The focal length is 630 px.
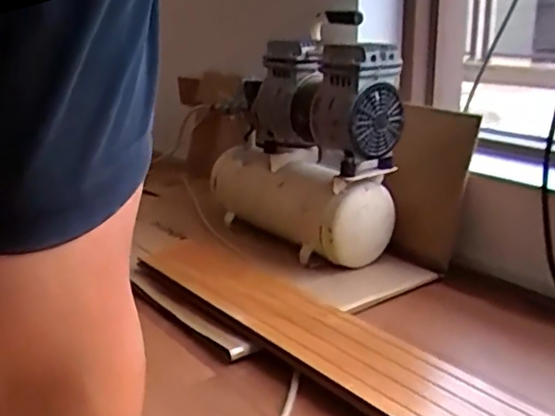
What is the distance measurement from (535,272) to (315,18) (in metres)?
0.634

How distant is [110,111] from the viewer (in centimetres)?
26.4

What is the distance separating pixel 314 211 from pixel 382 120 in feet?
0.646

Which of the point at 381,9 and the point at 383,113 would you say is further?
the point at 381,9

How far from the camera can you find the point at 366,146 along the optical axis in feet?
3.460

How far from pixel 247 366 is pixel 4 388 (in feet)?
1.904

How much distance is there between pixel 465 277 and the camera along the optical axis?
43.77 inches

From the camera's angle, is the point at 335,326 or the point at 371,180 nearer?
the point at 335,326

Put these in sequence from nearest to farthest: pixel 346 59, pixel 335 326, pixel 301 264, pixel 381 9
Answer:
pixel 335 326 → pixel 346 59 → pixel 301 264 → pixel 381 9

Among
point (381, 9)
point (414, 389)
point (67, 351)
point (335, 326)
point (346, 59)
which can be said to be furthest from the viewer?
point (381, 9)

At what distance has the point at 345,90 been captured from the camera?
1023mm

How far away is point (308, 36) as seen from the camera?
1.252 meters

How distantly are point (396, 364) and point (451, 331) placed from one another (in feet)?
1.052

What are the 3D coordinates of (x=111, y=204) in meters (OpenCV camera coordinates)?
(-0.073, -0.002, 0.276)

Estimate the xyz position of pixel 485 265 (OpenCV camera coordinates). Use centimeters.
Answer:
(36.8, 10.2, 111.8)

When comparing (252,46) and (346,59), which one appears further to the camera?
(252,46)

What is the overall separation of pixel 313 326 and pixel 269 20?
70.0 cm

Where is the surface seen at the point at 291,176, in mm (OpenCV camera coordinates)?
(26, -59, 1191)

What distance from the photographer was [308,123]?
111.9 centimetres

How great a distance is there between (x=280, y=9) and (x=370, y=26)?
18.9 cm

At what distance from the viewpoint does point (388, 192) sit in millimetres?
1146

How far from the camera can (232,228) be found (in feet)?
4.406

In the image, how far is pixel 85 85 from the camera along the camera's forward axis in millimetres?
249
